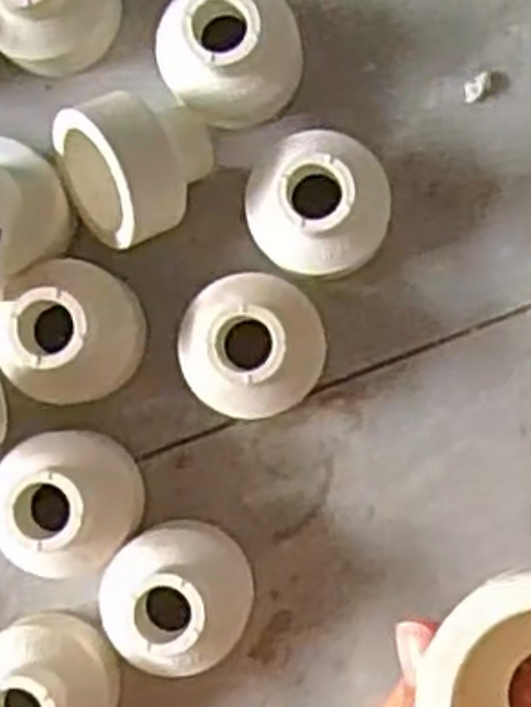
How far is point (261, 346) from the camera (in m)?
0.450
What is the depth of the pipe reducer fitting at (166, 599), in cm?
47.0
